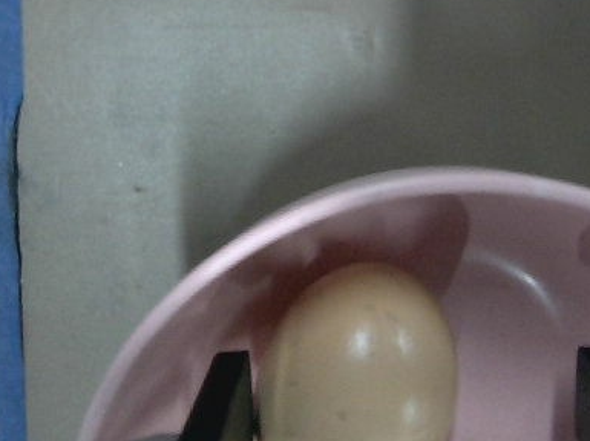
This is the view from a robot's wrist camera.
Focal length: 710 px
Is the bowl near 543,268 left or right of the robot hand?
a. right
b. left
a.
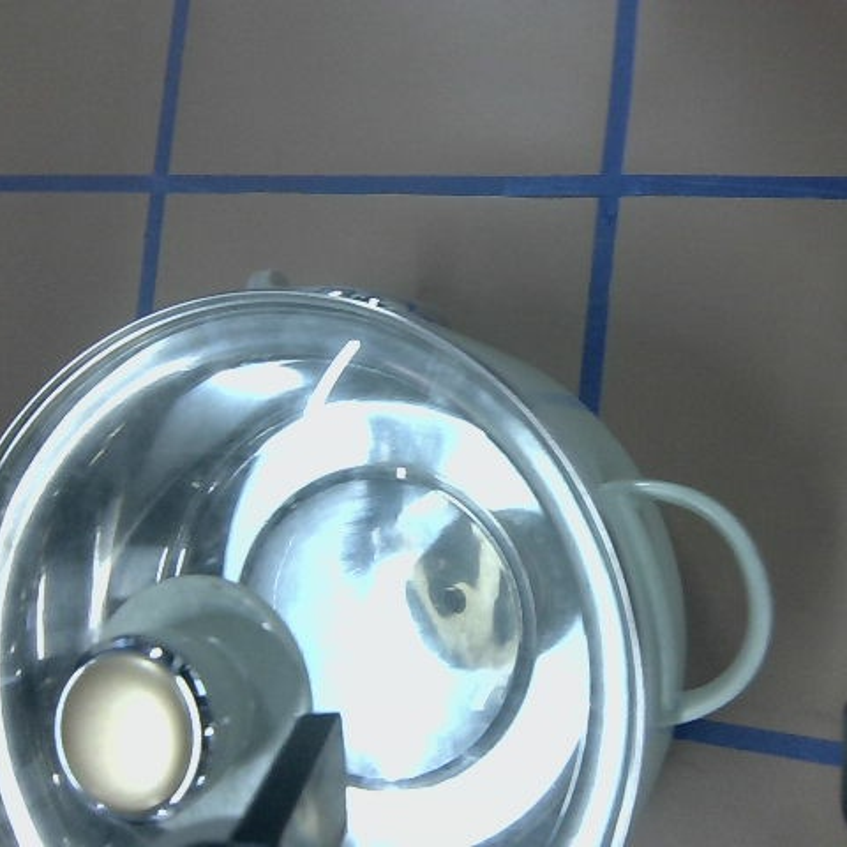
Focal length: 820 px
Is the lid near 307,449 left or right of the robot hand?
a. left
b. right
a.
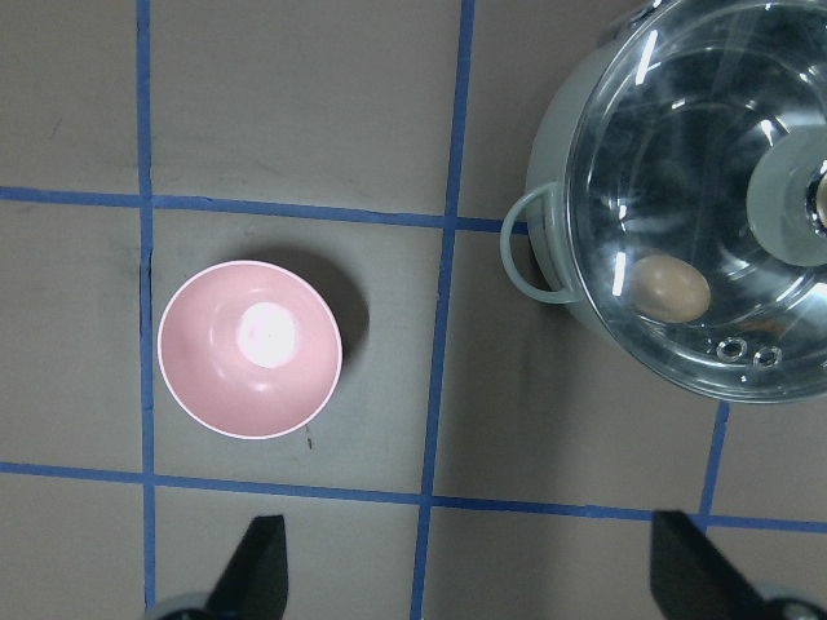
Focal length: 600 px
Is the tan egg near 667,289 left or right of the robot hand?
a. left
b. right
b.
